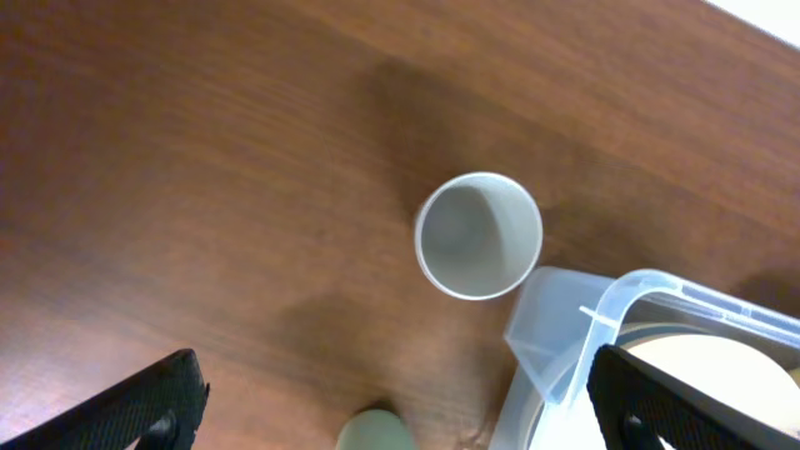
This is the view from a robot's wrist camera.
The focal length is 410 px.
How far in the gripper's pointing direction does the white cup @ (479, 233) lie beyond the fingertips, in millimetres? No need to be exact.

218 millimeters

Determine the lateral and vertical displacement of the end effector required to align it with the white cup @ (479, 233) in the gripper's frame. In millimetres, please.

right by 62 millimeters and down by 76 millimeters

